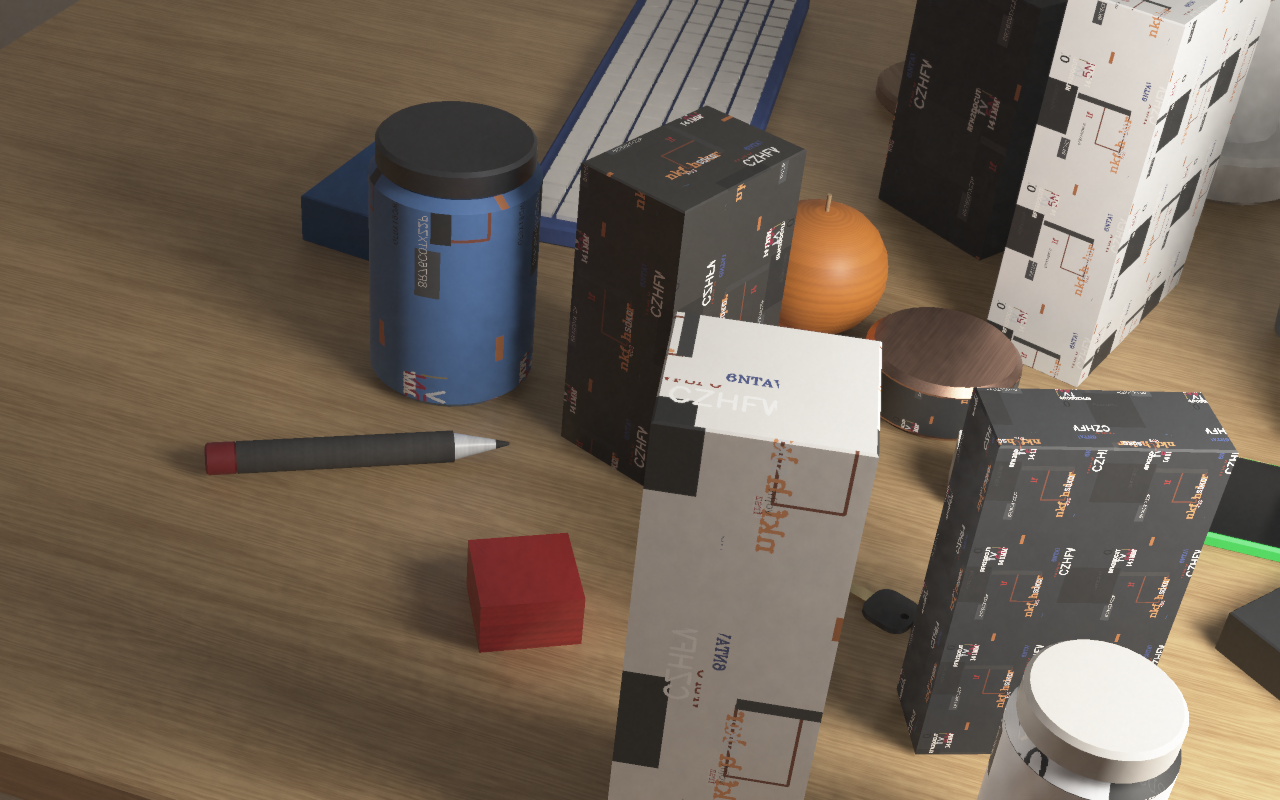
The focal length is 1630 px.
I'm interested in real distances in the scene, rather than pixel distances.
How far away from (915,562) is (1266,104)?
1.680ft

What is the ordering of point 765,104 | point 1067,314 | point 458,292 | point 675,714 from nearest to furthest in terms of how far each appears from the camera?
point 675,714, point 458,292, point 1067,314, point 765,104

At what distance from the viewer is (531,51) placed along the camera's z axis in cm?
122.2

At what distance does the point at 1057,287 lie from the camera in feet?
2.952

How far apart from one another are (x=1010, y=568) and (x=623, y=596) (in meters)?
0.195

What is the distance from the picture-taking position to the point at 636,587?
54.2 cm

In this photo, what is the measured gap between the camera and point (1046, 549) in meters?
0.622

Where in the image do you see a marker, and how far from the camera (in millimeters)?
[342,452], 797 millimeters

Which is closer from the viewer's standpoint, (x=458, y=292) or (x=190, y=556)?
(x=190, y=556)

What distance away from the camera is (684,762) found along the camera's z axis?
0.588m

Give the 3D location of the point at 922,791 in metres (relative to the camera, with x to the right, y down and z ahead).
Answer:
(0.116, 0.161, 0.671)

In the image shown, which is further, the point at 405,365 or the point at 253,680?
the point at 405,365

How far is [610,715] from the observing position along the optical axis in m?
0.690

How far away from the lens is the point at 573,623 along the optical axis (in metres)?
0.714

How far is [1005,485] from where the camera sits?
1.974 feet

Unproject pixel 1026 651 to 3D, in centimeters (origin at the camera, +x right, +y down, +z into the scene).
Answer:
(15.5, 10.1, 65.5)

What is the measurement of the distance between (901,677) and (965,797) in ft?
0.200

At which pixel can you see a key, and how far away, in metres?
(886,608), 0.754 metres

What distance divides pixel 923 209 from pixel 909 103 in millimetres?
69
